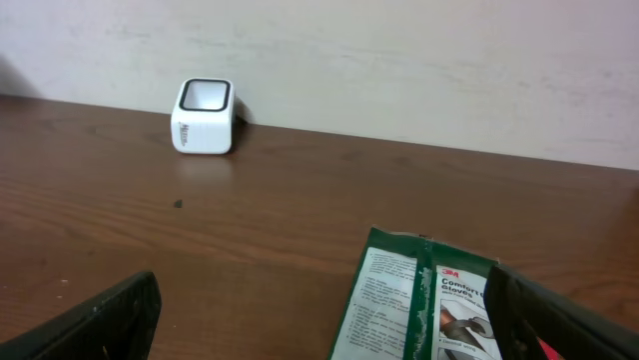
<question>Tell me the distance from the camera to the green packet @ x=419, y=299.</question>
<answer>approximately 28.2 centimetres</answer>
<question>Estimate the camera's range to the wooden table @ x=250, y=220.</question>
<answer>approximately 38.1 centimetres</answer>
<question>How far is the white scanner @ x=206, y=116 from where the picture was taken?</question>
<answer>approximately 47.1 centimetres</answer>
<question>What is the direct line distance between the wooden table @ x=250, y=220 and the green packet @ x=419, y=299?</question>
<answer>approximately 20.3 centimetres</answer>
